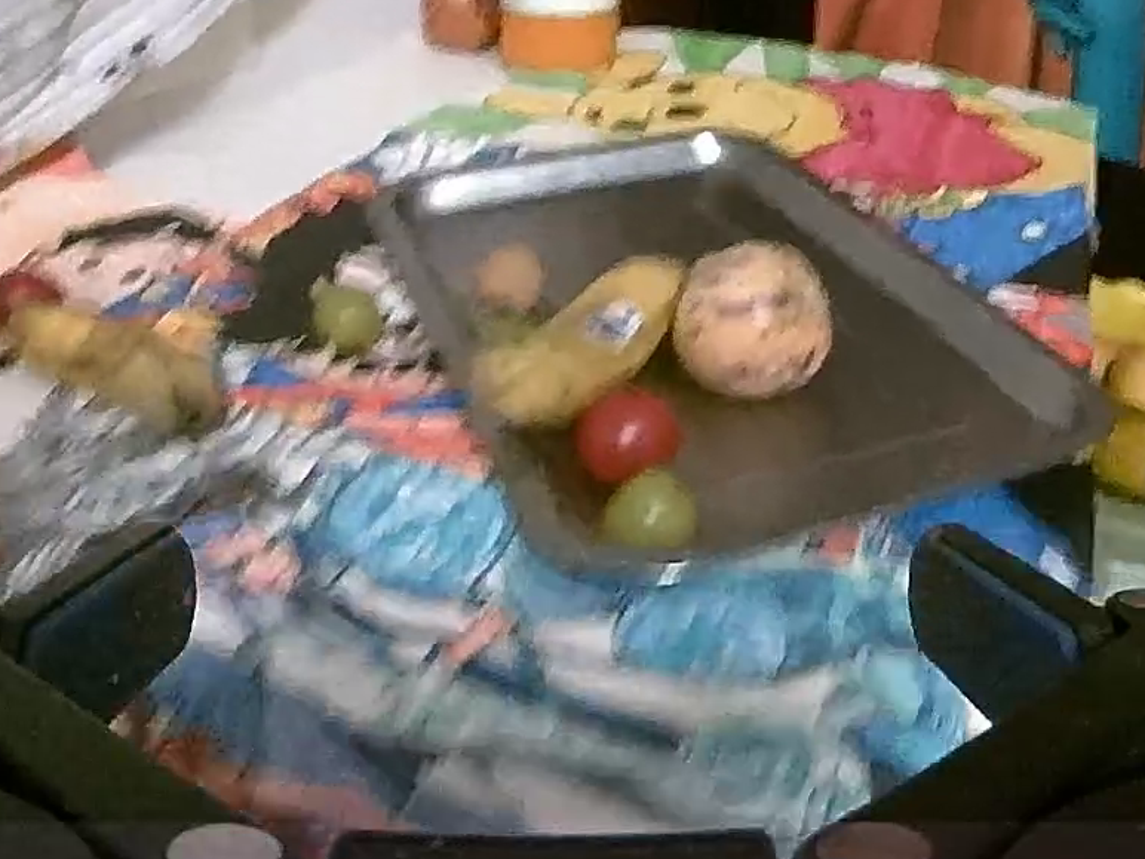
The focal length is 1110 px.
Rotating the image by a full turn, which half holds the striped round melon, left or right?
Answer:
right
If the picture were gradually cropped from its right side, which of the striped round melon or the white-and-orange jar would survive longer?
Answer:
the white-and-orange jar
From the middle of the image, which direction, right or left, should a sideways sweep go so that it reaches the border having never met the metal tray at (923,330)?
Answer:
left
